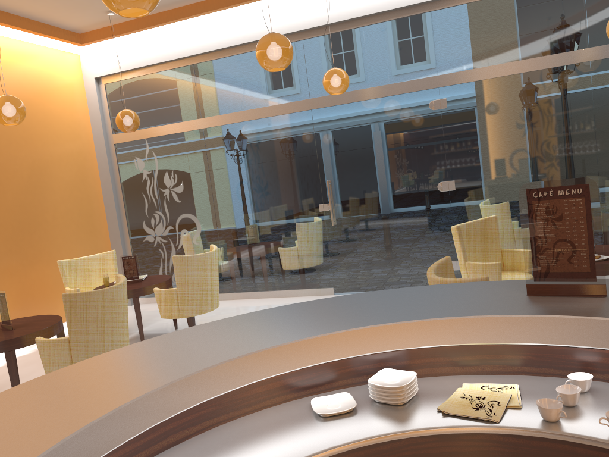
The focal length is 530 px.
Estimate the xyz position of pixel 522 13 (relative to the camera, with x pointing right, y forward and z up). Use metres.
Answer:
(2.48, 5.99, 2.44)

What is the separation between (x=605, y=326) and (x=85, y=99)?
26.0 ft

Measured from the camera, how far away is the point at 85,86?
26.1 feet

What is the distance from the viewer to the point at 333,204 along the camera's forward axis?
702 centimetres

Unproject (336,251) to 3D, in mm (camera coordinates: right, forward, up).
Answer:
(428, 7093, -308)

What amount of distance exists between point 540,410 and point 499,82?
17.5 ft

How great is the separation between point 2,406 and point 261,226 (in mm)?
5933

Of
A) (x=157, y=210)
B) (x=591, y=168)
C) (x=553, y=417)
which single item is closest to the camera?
(x=553, y=417)

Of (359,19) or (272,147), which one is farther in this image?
(272,147)

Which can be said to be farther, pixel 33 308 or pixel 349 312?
pixel 33 308

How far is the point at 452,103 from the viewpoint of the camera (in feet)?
20.9

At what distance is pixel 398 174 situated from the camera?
21.9 ft

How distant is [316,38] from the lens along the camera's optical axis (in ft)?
22.3

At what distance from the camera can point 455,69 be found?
248 inches

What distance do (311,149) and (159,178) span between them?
95.6 inches

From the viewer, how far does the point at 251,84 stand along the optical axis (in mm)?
7173

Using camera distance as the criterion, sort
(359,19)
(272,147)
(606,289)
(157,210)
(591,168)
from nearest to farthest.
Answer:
(606,289)
(591,168)
(359,19)
(272,147)
(157,210)

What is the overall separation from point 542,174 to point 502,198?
509 mm

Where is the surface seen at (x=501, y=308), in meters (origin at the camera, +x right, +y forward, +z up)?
(0.68, 1.83, -0.28)

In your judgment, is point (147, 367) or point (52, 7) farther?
point (52, 7)

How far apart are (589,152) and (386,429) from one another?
543 cm

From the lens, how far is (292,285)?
737 cm

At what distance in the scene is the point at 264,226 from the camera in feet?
24.2
